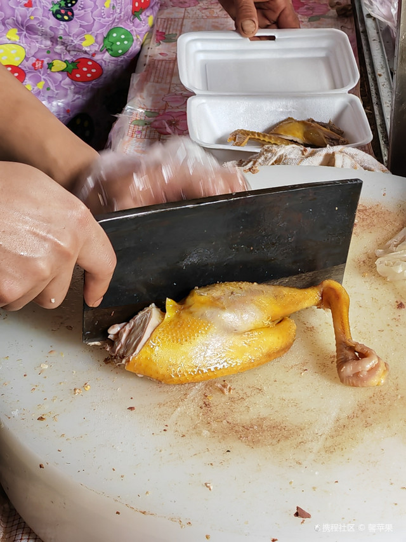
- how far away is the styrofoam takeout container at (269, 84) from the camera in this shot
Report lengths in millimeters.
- The camera is 1002 mm from the styrofoam takeout container at (269, 84).
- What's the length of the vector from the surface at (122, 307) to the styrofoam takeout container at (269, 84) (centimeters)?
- approx 49.2 cm
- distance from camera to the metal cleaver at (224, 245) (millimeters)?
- I'd say 599 mm.
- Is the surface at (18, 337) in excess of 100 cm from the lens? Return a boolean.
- False
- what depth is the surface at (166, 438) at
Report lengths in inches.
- 22.0 in from the camera.
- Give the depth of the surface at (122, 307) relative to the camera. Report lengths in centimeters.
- It's 59.7 cm away.
